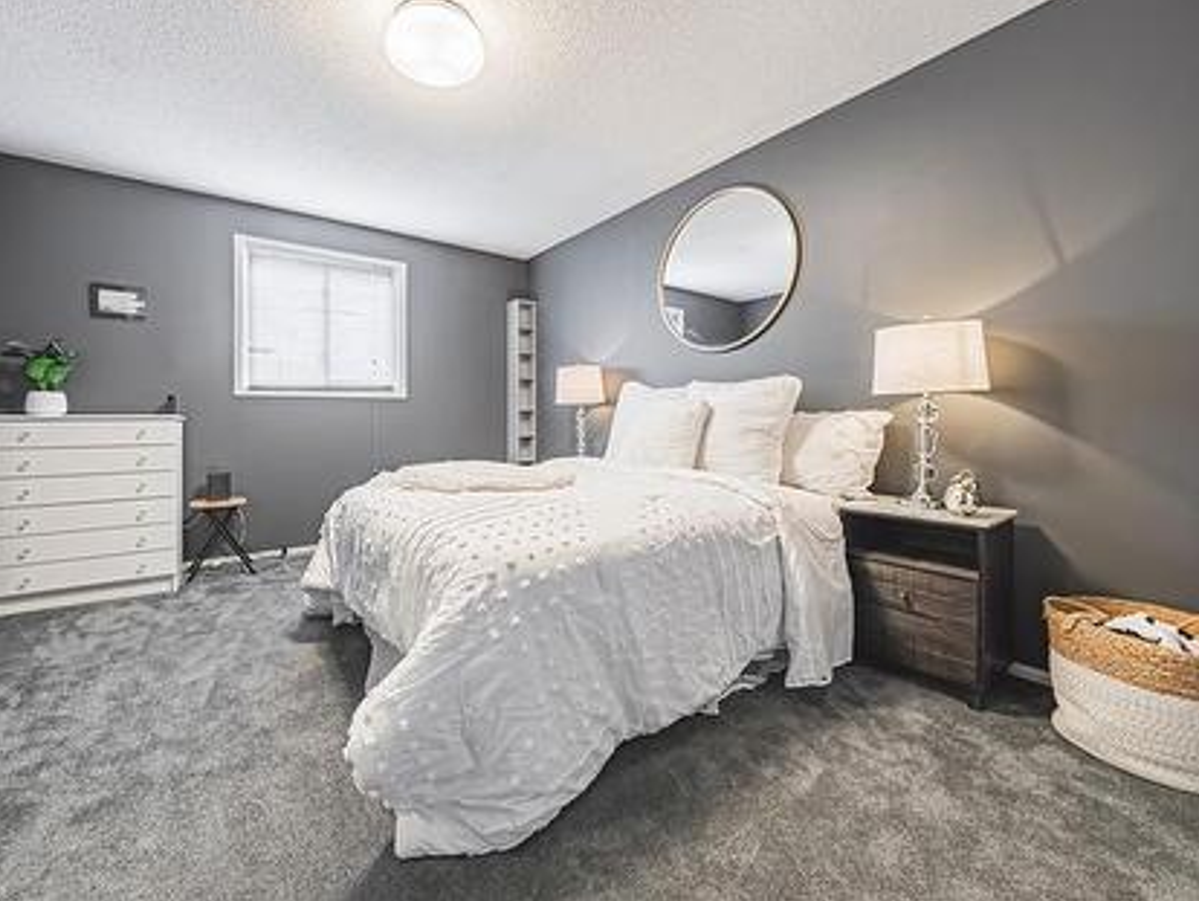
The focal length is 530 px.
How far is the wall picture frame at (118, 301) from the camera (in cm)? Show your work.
Edge pixels: (88, 299), (148, 303)
True span ~ 37.4 cm
Span in the image = sqrt((148 - 88)**2 + (303 - 299)**2) = 60 px
Depth = focal length * true span / span in the image = 530 * 37.4 / 60 = 330.4 cm
